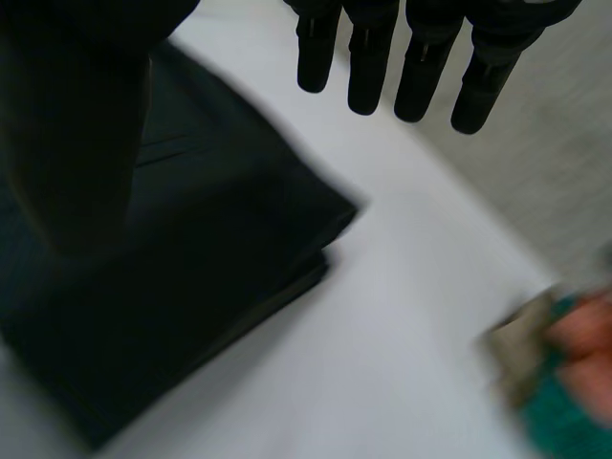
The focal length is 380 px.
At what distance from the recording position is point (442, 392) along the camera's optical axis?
28.9 cm

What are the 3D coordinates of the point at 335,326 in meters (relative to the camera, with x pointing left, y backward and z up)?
(-0.023, -0.267, -0.071)

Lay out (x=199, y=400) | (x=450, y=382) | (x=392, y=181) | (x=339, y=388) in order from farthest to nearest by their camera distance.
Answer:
(x=392, y=181) > (x=450, y=382) > (x=339, y=388) > (x=199, y=400)

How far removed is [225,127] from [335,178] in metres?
0.127

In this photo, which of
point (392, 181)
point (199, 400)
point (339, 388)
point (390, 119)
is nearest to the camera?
point (199, 400)

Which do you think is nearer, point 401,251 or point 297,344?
point 297,344

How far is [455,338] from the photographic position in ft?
1.127

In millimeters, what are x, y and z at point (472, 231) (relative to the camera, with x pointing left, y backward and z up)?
(-250, -553, -8)

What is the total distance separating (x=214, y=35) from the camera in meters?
0.437

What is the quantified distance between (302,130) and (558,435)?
34.9cm

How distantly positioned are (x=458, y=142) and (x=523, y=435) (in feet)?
1.463

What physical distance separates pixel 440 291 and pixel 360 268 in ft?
0.361

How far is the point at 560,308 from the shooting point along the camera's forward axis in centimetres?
35.5

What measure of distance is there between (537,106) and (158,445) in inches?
24.32

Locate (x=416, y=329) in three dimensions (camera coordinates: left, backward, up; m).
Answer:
(-0.096, -0.319, -0.087)

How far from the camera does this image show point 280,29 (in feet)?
1.975

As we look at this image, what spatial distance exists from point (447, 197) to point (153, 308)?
1.599ft

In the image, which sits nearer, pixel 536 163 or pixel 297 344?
pixel 297 344

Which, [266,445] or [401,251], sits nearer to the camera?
[266,445]

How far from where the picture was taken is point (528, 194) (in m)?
0.588

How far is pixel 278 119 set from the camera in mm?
401

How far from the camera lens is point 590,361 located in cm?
26.5

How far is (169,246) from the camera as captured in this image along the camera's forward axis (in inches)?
8.87
